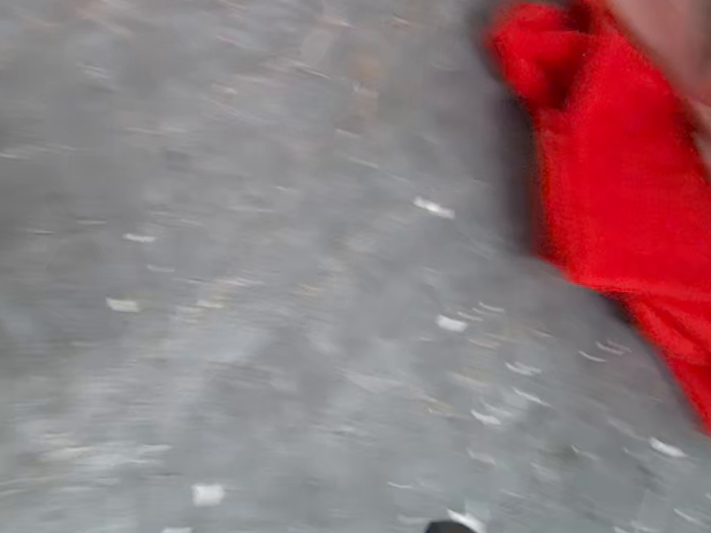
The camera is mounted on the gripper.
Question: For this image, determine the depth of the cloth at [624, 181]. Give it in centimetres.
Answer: Approx. 35.6 cm.

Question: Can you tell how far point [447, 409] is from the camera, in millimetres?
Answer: Approx. 302 mm.

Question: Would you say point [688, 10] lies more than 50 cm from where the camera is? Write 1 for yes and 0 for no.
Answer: 0

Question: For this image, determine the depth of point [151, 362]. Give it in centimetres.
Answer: Approx. 22.8 cm.

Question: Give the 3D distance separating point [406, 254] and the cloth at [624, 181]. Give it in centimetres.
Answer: Approx. 11.0 cm.

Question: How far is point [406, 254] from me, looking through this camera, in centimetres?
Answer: Approx. 31.7 cm.

